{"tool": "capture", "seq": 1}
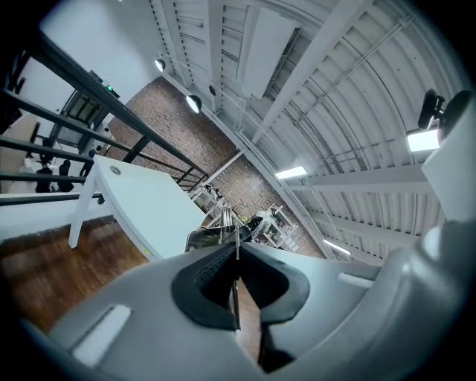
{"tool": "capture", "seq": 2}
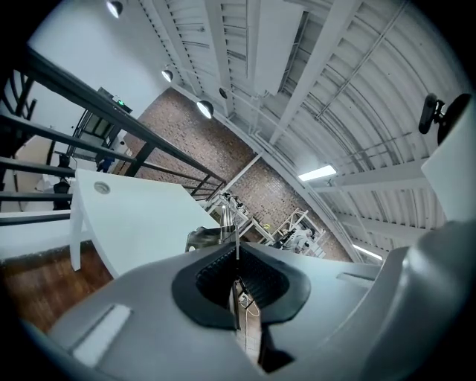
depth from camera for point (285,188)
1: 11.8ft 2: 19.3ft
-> 1: 11.8ft
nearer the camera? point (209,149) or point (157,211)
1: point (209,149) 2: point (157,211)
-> 2: point (157,211)
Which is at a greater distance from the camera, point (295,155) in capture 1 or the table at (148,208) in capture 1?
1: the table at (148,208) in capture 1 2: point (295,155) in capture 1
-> 2: point (295,155) in capture 1
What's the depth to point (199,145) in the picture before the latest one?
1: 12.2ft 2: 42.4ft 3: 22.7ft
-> 1: 12.2ft
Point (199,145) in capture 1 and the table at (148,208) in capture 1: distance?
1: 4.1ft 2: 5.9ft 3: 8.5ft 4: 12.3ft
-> 4: 12.3ft
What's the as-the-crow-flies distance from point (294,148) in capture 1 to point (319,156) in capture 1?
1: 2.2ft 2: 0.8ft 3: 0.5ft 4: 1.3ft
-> 1: 2.2ft
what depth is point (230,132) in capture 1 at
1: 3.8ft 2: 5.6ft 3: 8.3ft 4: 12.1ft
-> 4: 12.1ft
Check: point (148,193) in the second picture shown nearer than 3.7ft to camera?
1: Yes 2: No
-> 1: Yes
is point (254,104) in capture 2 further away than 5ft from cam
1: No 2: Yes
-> 2: Yes
